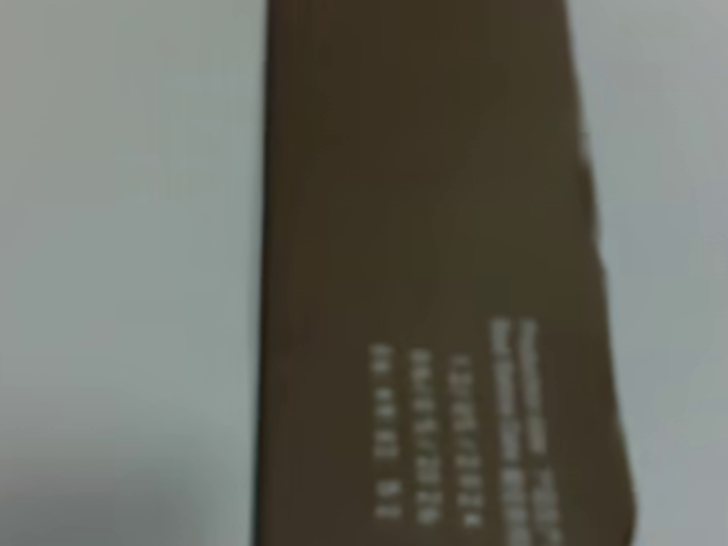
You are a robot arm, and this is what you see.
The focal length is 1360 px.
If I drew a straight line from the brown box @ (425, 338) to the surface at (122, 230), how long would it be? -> approximately 0.202 meters
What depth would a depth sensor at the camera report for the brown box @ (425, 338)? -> approximately 0.111 meters
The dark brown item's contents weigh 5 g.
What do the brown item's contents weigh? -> 5 g
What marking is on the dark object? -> pale printed text and numbers
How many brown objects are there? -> one
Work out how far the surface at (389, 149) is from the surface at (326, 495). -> approximately 0.032 meters
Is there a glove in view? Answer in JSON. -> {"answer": "no"}
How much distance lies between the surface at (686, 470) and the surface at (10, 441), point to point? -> approximately 0.136 meters
